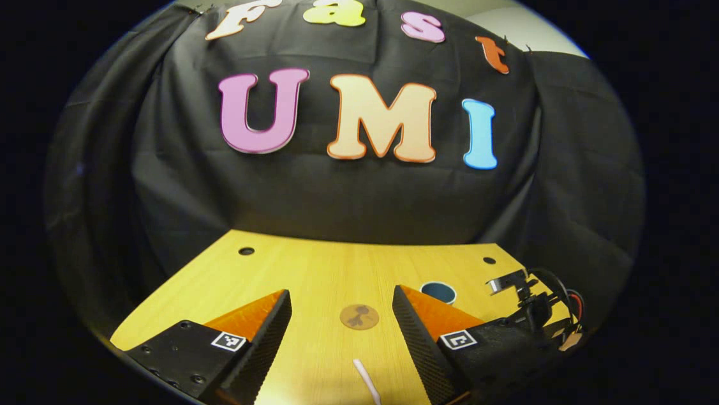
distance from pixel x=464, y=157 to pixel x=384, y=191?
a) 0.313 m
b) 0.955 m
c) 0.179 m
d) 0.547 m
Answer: a
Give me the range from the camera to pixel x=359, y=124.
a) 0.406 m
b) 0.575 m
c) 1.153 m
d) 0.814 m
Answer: b
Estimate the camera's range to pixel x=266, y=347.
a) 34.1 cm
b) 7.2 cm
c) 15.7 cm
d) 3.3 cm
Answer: b
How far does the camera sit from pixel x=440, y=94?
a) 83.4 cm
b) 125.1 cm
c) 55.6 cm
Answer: c
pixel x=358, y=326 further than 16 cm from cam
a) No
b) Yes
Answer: b
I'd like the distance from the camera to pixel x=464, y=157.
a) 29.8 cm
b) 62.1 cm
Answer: b
